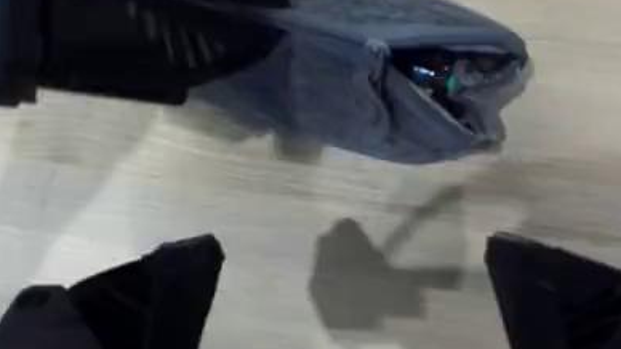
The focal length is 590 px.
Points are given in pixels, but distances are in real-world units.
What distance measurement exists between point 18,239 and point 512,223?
31.5 centimetres

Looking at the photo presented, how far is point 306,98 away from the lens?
291 millimetres

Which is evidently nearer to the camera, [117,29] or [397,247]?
[117,29]

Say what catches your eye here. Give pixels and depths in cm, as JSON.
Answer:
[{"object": "pen", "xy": [431, 77], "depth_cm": 28.1}]

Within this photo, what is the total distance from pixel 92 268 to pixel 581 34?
1.064 feet

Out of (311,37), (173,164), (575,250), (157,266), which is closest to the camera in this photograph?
(157,266)

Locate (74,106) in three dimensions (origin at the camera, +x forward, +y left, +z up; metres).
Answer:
(0.392, 0.152, 0.043)

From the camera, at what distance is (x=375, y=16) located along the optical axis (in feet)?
0.854

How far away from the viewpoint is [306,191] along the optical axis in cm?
34.8

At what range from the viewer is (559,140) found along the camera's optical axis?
311mm

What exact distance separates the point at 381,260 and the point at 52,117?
0.234 metres

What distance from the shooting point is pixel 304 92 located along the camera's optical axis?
0.287 m

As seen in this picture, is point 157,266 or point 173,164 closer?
point 157,266

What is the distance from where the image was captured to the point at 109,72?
22.3 cm

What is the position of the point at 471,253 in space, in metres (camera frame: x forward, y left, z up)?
(0.320, -0.090, -0.044)

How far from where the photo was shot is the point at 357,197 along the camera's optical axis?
0.339m

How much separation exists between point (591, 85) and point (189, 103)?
233 mm

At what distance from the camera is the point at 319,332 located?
1.116 feet
